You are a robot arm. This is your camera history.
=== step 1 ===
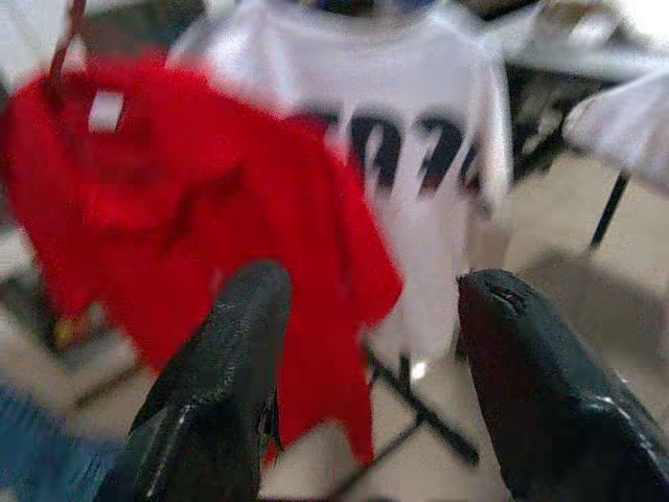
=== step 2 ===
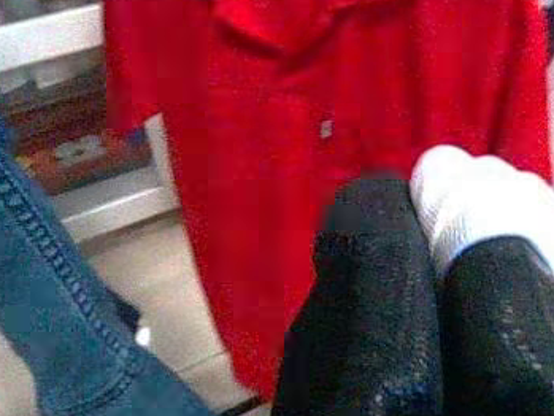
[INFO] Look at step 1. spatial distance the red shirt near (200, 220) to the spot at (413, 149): 240 millimeters
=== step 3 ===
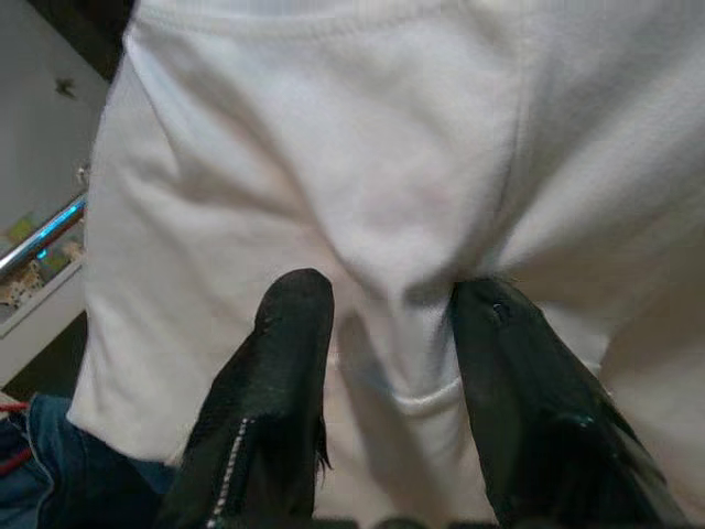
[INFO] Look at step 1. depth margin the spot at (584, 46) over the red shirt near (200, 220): 115 millimeters
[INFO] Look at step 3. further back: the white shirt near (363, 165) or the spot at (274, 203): the spot at (274, 203)
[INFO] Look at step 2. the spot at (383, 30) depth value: 455 millimeters
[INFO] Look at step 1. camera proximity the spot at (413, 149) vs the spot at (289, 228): the spot at (289, 228)
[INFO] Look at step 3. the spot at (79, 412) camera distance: 216 millimeters
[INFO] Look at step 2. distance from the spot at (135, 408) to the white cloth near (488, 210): 482 millimeters
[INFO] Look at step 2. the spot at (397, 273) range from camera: 69 millimeters
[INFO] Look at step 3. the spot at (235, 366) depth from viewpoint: 69 millimeters
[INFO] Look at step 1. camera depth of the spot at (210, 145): 336 millimeters
